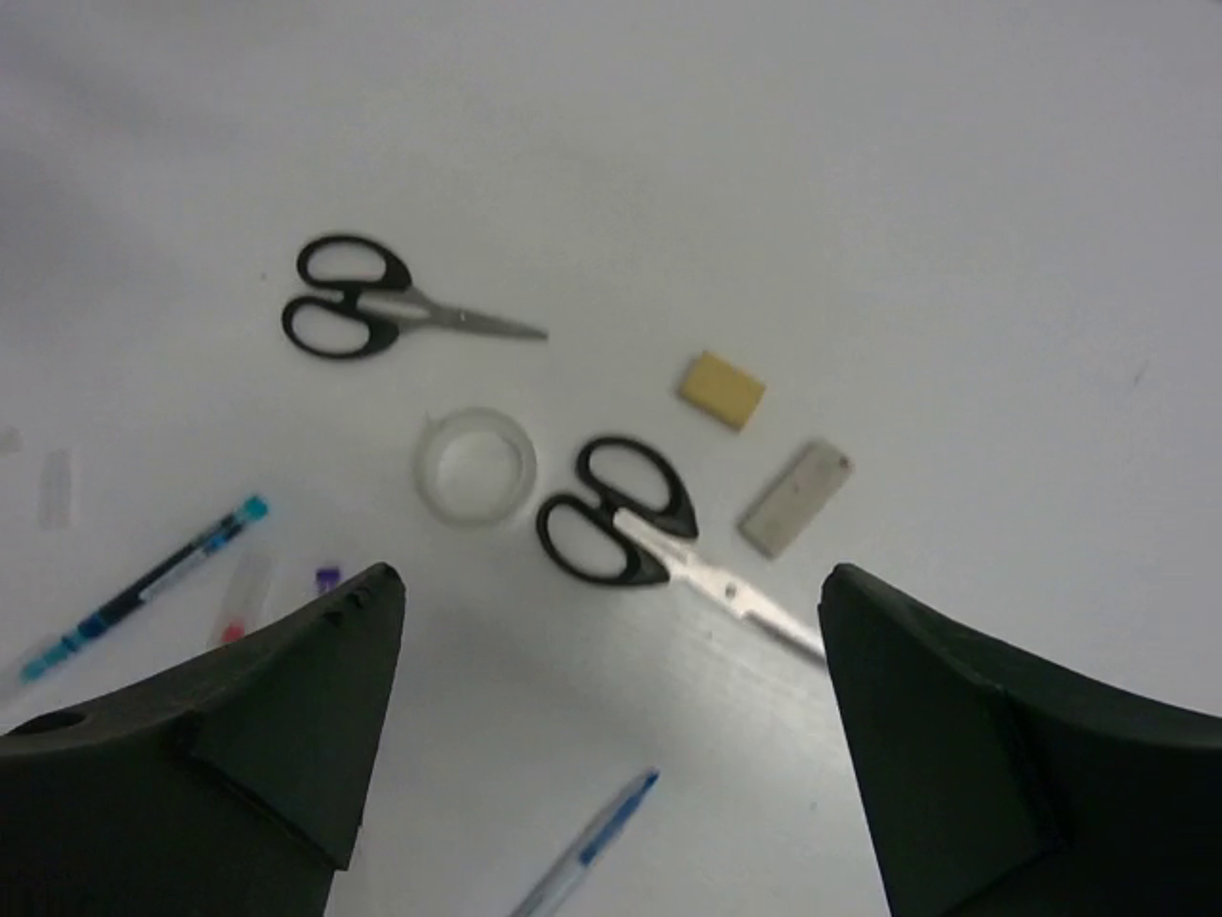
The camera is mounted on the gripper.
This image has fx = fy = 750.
### Of the tape roll or the beige eraser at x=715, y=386, which one would someone be wrong to call the one on the left in this photo?
(a) the beige eraser (b) the tape roll
a

### Looking from the camera, on which side of the tape roll would you find the beige eraser, right or left?
(a) left (b) right
b

